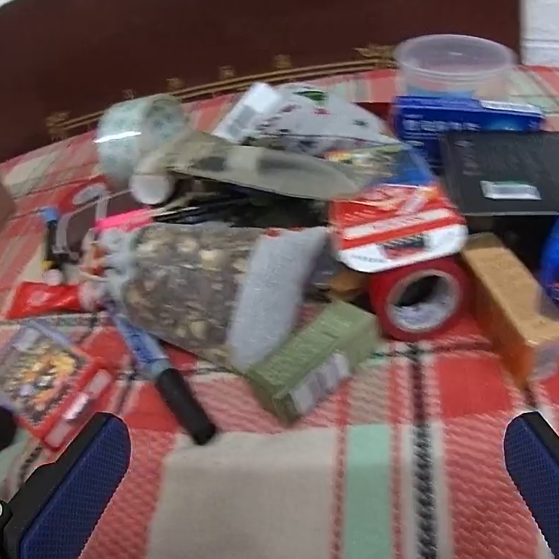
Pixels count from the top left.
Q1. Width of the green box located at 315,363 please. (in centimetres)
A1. 3.1 centimeters

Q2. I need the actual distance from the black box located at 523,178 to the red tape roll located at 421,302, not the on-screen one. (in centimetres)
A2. 9.9 centimeters

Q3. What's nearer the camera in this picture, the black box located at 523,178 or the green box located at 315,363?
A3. the green box

